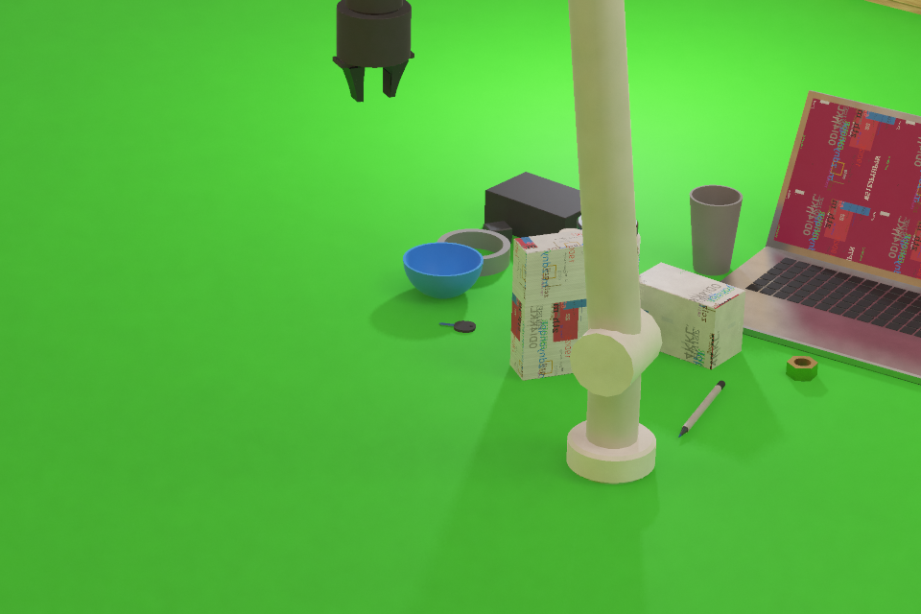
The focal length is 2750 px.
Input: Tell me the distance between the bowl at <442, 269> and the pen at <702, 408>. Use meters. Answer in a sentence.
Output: The distance separating the bowl at <442, 269> and the pen at <702, 408> is roughly 0.46 metres.
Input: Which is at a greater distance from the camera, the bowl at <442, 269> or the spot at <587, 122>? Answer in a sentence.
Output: Of the bowl at <442, 269> and the spot at <587, 122>, the one farther from the camera is the bowl at <442, 269>.
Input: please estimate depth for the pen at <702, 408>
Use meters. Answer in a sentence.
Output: From the viewpoint of this photo, the pen at <702, 408> is 3.15 metres away.
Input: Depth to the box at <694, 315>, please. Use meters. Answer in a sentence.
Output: The camera is separated from the box at <694, 315> by 3.24 metres.
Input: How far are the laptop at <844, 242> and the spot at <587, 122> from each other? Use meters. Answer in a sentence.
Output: The Euclidean distance from the laptop at <844, 242> to the spot at <587, 122> measures 0.74 metres.
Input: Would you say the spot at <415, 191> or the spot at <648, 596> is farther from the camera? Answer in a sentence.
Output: Of the spot at <415, 191> and the spot at <648, 596>, the one with the larger depth is the spot at <415, 191>.
